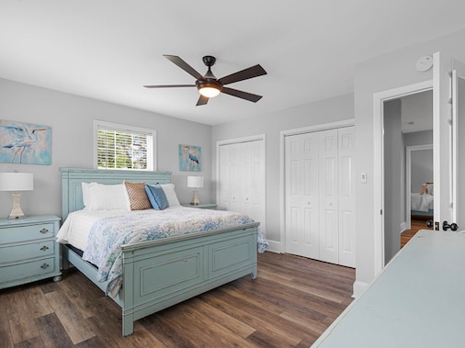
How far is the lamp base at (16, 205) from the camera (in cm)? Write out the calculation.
Edges: (16, 192), (16, 218)
Actual size ≈ 31.3 cm
Size in the image = 218 − 192 = 26 px
Focal length ≈ 250 px
Distance = focal length × actual size / size in the image = 250 × 31.3 / 26 = 301.0 cm
